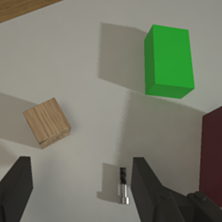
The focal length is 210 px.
- farther from lens, the bolt at [123, 187] or the spot at [217, 97]: the spot at [217, 97]
- the spot at [40, 126] / the bolt at [123, 187] distance: 79 mm
- farther target (the spot at [213, 177], the cube at [47, 123]): the spot at [213, 177]
- estimated depth of the spot at [115, 215]: 158 mm
- the spot at [150, 55] camera range: 204 mm
- the spot at [40, 17] distance to camera: 209 mm
- distance from the cube at [47, 123] to the spot at [217, 97]: 171 mm
- camera-nearest of the spot at [61, 59] and the spot at [40, 126]: the spot at [40, 126]
